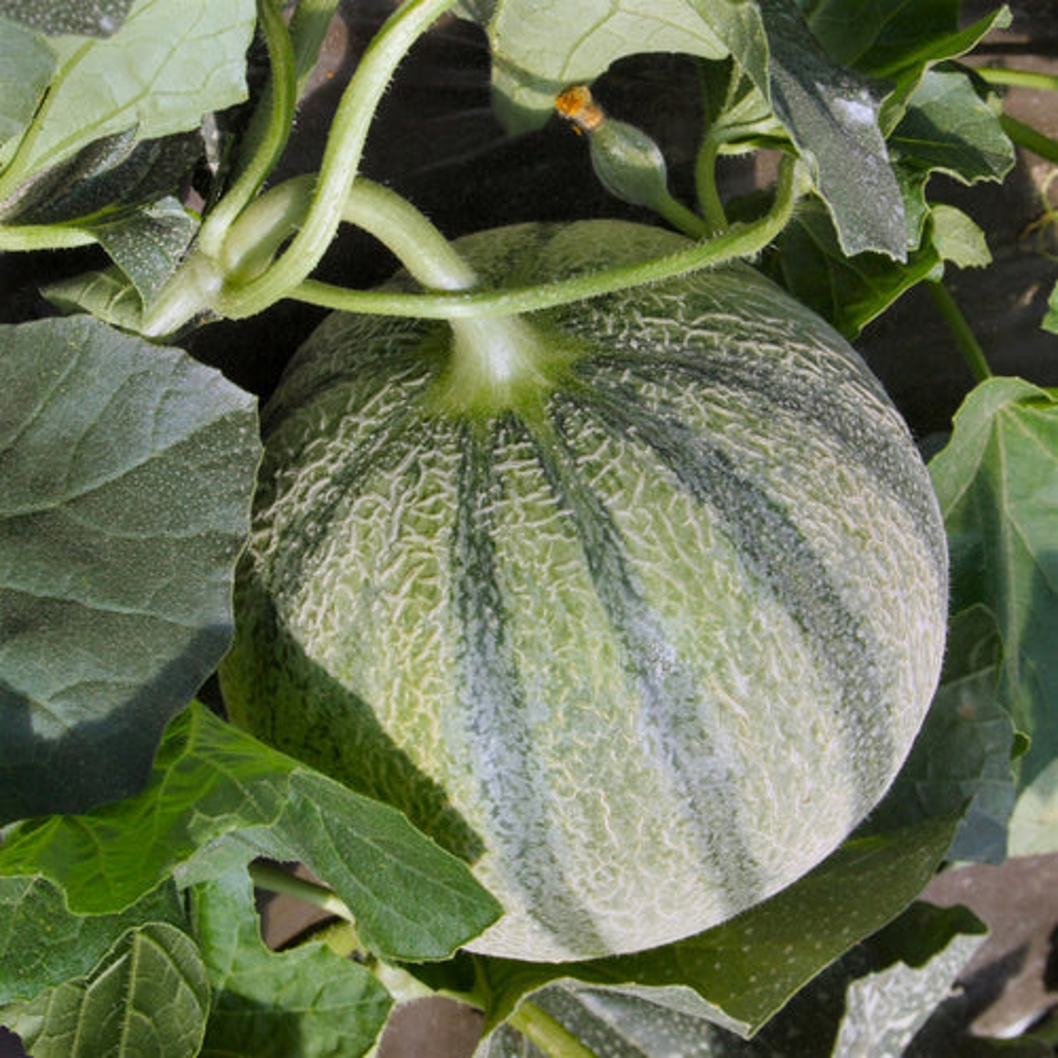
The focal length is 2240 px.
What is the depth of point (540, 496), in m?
0.45
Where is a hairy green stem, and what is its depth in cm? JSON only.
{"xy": [574, 284], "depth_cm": 44.3}
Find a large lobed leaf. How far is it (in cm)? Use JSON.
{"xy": [756, 938], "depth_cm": 55.3}
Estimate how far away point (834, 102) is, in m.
0.45
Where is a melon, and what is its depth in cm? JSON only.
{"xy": [597, 589], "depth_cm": 44.7}
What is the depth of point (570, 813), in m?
0.45
